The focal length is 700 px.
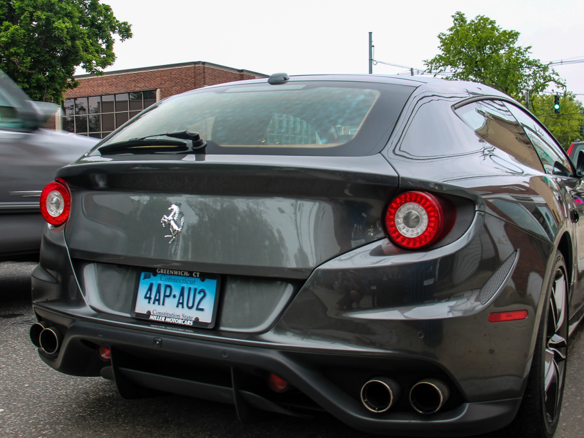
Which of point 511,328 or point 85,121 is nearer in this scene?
point 511,328

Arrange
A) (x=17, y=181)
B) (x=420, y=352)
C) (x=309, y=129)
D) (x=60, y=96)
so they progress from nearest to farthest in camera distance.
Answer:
(x=420, y=352)
(x=309, y=129)
(x=17, y=181)
(x=60, y=96)

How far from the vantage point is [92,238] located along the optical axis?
2.65 metres

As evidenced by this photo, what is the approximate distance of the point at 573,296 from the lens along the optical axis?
11.3 ft

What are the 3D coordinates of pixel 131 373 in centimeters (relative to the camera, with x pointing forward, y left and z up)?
(255, 59, -57)

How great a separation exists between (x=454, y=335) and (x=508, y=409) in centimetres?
39

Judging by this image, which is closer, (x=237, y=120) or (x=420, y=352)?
(x=420, y=352)

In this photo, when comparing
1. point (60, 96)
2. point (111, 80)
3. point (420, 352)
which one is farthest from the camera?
point (111, 80)

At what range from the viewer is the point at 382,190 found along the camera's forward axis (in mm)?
2242

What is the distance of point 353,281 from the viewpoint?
2199 mm

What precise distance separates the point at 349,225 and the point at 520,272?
64 centimetres

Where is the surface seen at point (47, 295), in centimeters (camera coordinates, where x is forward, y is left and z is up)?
(274, 96, -30)

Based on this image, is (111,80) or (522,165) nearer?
(522,165)

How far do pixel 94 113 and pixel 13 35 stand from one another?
14.1 m

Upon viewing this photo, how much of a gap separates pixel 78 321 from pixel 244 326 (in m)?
0.69

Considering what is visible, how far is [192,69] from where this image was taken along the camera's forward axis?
3915 cm

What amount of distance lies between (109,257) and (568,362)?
2.73 meters

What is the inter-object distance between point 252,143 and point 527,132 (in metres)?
1.72

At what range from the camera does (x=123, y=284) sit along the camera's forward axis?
2549mm

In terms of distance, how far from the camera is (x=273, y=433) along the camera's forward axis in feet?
9.50

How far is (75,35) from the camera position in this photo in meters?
31.7

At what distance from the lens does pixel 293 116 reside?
270cm

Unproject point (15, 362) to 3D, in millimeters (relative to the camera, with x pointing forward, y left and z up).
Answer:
(3846, 1531, -794)
